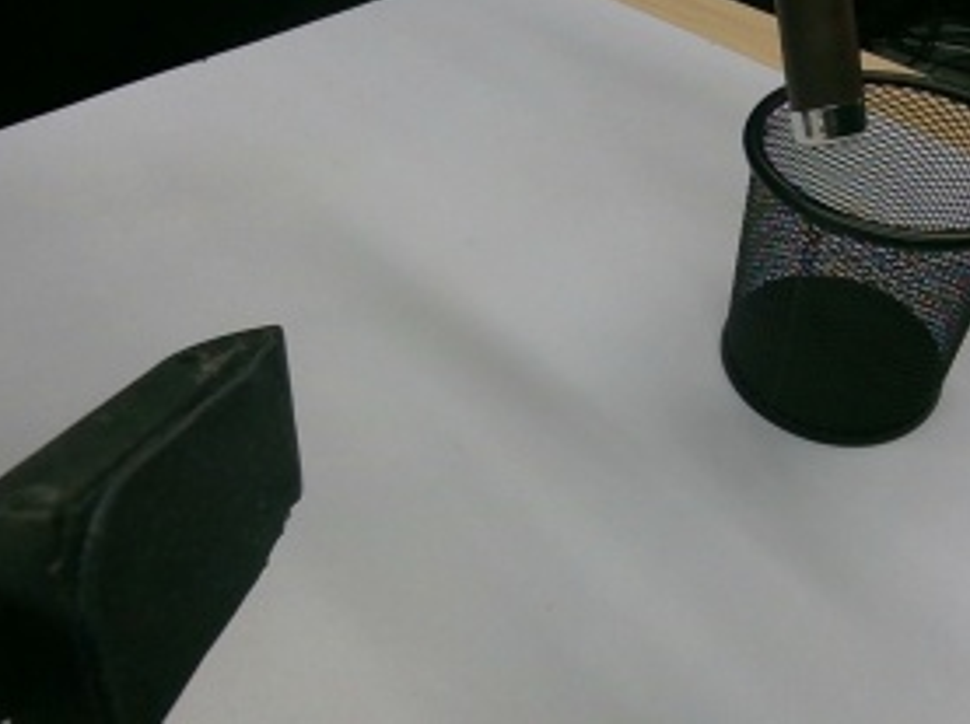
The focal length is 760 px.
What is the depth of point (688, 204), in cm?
36.3
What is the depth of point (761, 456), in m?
0.264
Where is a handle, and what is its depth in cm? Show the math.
Pixel: (817, 1)
Edge pixels: (778, 15), (851, 7)
Size in the image = sqrt((851 - 778)**2 + (15 - 7)**2) = 73 px
Real size ~ 1.7 cm
Distance from the camera = focal length * real size / size in the image = 760 * 1.7 / 73 = 17.7 cm
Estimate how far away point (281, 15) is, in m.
0.898
